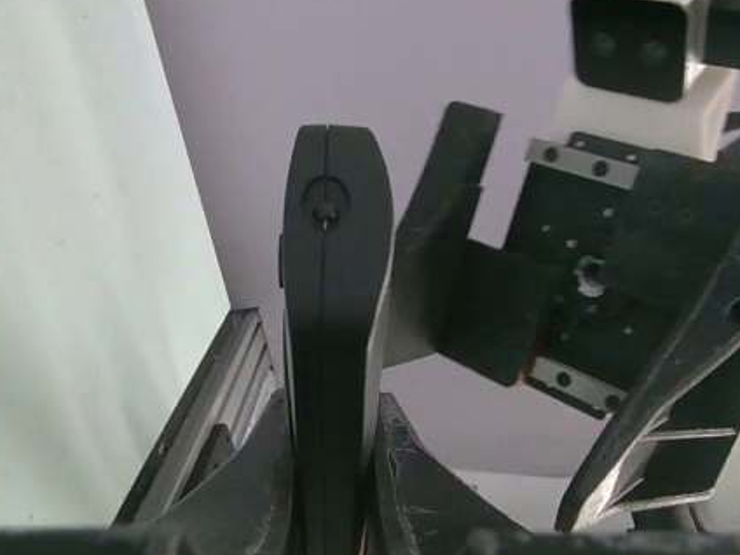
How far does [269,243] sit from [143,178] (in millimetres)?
222

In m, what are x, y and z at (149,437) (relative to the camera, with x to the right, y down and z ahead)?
(-0.158, 0.114, 0.479)

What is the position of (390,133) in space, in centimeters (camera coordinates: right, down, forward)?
(2.0, -14.6, 70.1)

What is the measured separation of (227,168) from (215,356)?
0.205 m

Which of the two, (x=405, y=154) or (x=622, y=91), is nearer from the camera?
(x=622, y=91)

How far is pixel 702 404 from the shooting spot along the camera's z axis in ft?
0.705

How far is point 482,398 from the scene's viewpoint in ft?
2.679

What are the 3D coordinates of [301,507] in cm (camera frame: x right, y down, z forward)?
(-1.1, 3.6, 10.4)

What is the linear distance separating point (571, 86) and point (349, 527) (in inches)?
8.54

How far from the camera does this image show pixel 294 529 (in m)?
0.098

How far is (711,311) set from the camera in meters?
0.201

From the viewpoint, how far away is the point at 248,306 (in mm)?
781

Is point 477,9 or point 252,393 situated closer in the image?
point 477,9

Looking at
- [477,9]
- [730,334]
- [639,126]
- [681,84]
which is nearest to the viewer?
[730,334]

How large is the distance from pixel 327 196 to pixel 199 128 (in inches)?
25.82

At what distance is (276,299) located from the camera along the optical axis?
77.8 centimetres

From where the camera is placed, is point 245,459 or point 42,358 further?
point 42,358

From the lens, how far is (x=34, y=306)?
36.6cm

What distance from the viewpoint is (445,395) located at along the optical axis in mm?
817

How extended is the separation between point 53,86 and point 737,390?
0.408m

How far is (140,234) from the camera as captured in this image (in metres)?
0.520

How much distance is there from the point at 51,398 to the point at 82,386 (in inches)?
1.31

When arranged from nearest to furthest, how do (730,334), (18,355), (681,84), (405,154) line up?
1. (730,334)
2. (681,84)
3. (18,355)
4. (405,154)
